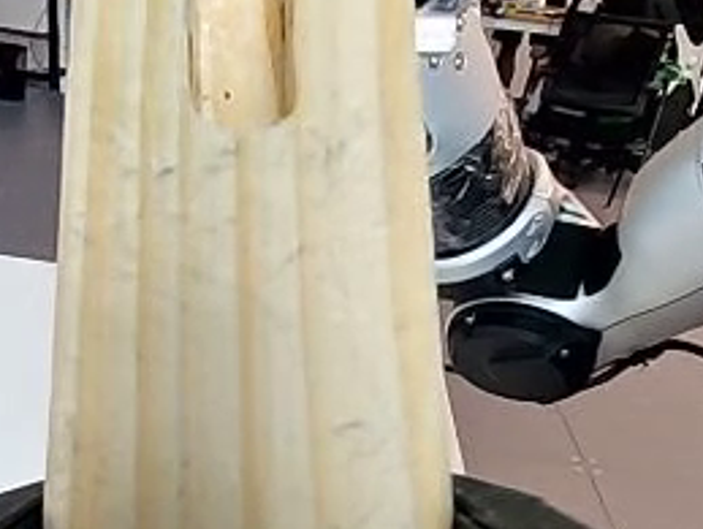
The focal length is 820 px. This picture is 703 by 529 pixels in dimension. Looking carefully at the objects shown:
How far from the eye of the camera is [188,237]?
0.086 metres

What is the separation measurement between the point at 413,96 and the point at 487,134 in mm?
250

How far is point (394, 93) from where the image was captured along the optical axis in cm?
9.7

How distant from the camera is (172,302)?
0.270 feet

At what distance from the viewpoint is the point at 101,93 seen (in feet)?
0.305

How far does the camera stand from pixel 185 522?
0.072 metres

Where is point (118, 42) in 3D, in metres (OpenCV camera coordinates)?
(-0.026, -0.024, 0.096)

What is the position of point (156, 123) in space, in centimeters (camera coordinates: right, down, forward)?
(-2.1, -1.5, 9.1)

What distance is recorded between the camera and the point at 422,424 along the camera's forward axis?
8.0 cm

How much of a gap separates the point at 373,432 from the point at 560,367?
1.103 feet

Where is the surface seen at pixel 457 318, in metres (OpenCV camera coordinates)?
(0.049, 0.026, 0.399)

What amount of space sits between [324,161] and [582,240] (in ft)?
1.023

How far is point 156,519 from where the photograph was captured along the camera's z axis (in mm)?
72

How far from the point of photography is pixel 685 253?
367 mm

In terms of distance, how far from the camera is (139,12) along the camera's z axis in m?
0.098

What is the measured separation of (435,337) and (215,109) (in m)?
0.034
